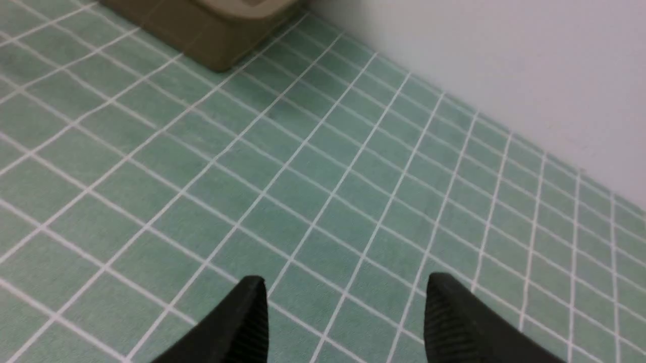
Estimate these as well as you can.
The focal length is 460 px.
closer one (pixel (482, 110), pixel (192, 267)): pixel (192, 267)
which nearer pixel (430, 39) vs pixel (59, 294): pixel (59, 294)
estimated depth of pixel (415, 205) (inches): 17.1
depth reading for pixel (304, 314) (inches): 12.8
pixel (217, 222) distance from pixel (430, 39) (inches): 13.9
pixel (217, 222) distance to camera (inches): 13.7
